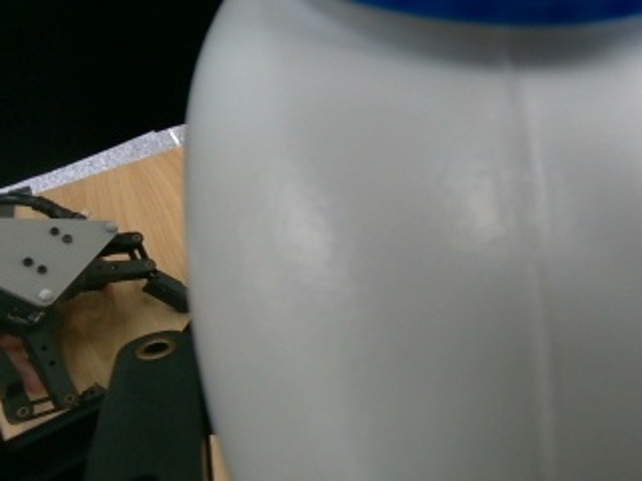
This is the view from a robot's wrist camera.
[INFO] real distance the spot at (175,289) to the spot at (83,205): 18 cm
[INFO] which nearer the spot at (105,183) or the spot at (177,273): the spot at (177,273)
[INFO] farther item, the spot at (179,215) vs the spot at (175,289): the spot at (179,215)
